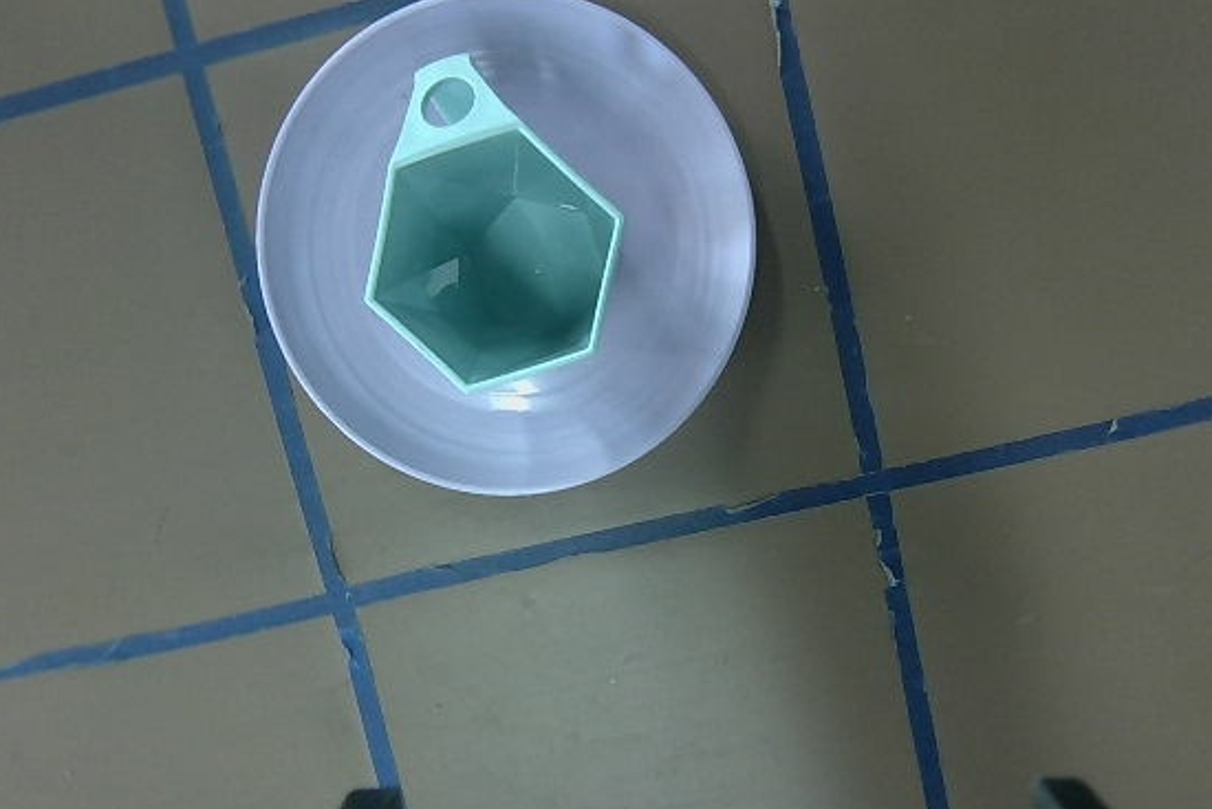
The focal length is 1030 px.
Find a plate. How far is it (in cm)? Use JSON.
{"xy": [615, 104], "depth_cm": 41.6}
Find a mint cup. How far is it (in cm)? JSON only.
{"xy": [499, 243], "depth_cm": 43.2}
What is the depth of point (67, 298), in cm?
45.0
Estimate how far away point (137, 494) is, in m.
0.465
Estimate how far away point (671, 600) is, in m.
0.463
